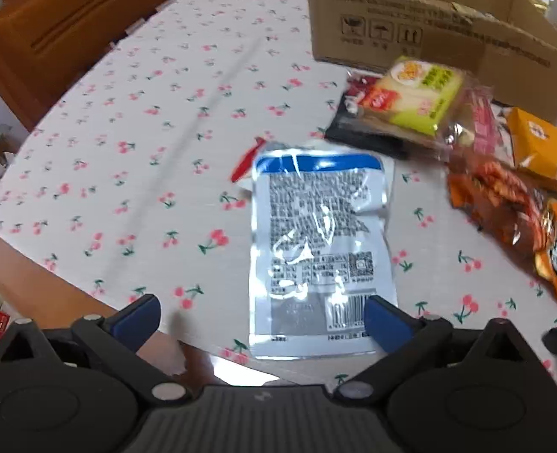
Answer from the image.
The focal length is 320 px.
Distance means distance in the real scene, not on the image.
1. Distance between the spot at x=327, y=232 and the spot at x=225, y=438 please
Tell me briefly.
About 0.122 metres apart.
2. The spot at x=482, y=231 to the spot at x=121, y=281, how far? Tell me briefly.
0.226 metres or so.
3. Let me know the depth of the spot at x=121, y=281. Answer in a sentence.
The camera is 0.175 metres from the spot at x=121, y=281.
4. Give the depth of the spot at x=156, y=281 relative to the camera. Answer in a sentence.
I'd say 0.174 metres.
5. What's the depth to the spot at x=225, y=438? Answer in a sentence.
Its depth is about 0.046 metres.
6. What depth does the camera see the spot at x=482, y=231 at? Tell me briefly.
Close to 0.171 metres.
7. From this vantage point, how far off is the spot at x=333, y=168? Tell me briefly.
0.172 metres or so.
